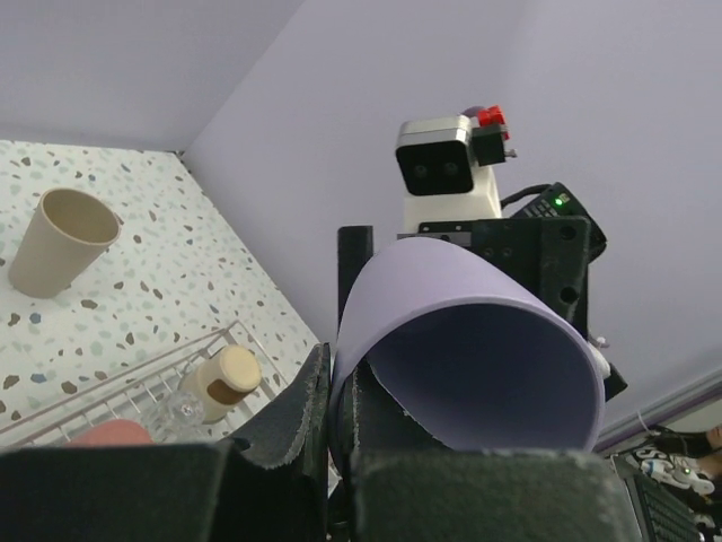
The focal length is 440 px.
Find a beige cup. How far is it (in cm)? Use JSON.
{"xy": [46, 265], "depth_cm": 50.9}
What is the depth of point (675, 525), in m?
0.758
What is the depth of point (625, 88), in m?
0.723
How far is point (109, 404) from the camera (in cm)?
53.4
